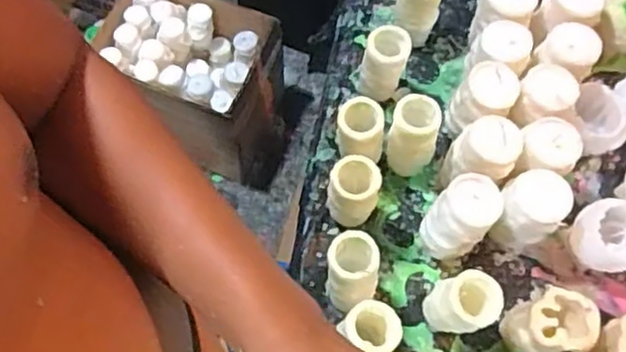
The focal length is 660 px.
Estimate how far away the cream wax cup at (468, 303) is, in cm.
66.7
